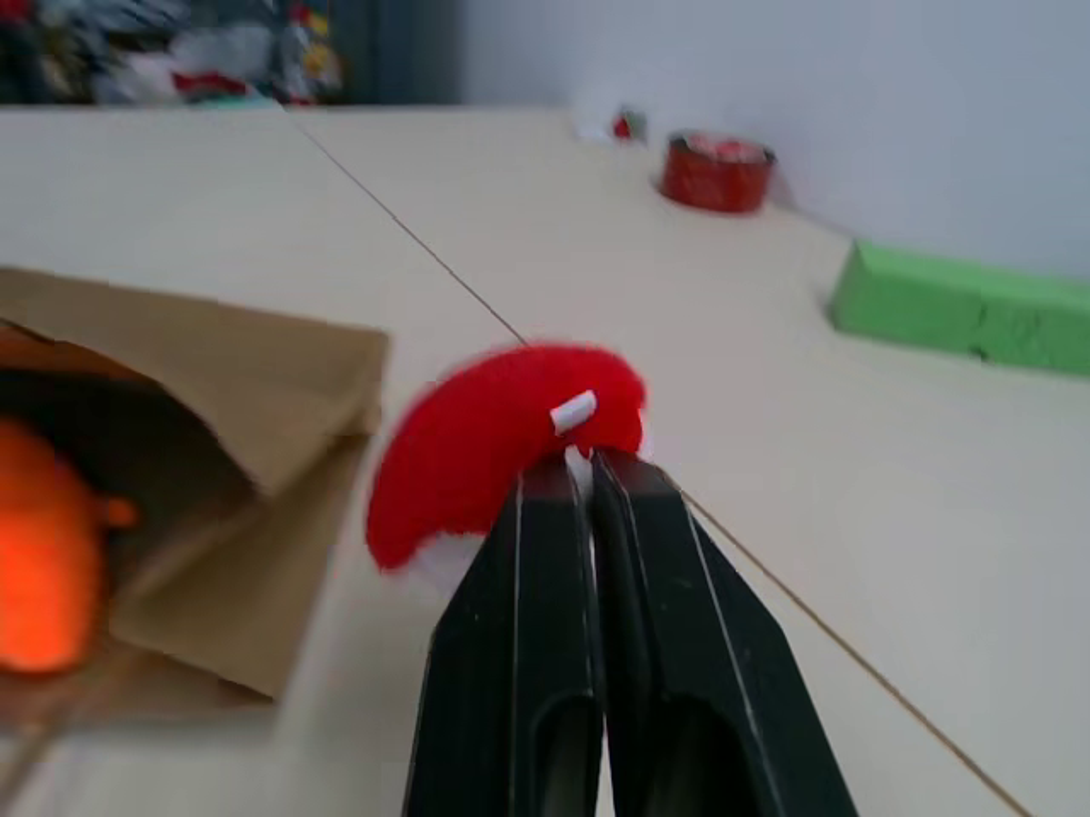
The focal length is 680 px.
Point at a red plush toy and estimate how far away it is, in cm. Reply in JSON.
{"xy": [523, 404], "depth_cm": 9.9}
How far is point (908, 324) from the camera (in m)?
0.455
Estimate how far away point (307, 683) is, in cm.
20.4
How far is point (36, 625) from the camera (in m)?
0.180
